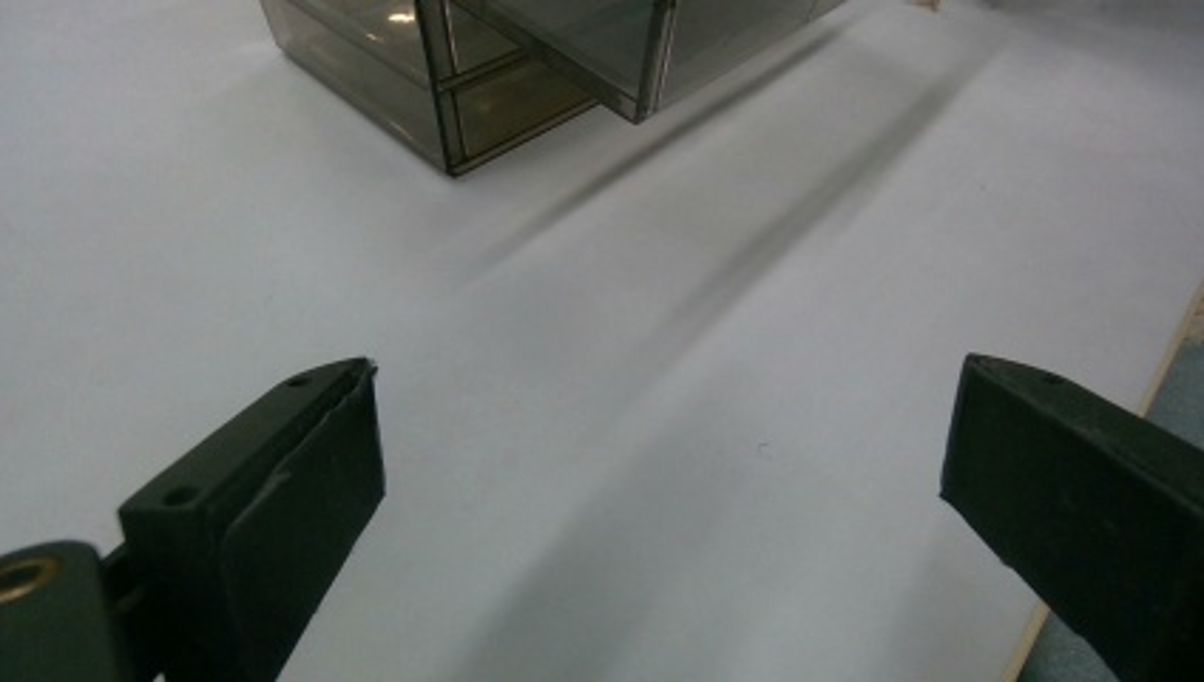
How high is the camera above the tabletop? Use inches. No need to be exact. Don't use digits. six inches
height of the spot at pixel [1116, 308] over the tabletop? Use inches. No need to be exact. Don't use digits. zero inches
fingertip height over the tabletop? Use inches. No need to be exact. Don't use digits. two inches
